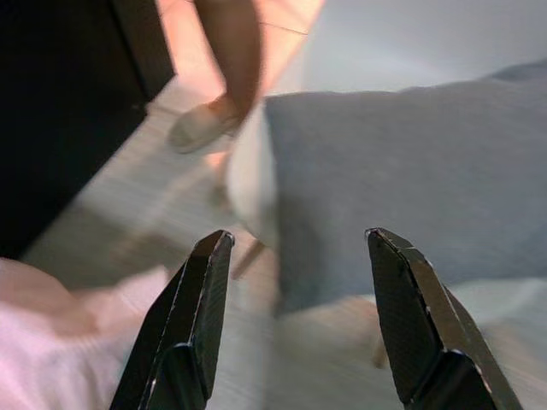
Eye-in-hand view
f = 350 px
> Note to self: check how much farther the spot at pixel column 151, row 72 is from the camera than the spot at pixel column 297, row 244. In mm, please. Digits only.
665
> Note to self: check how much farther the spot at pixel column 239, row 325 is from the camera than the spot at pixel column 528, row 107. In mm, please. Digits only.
402
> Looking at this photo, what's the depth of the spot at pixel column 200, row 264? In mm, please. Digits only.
86
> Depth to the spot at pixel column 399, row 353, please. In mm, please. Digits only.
82
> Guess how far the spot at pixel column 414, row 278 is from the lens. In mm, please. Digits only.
79
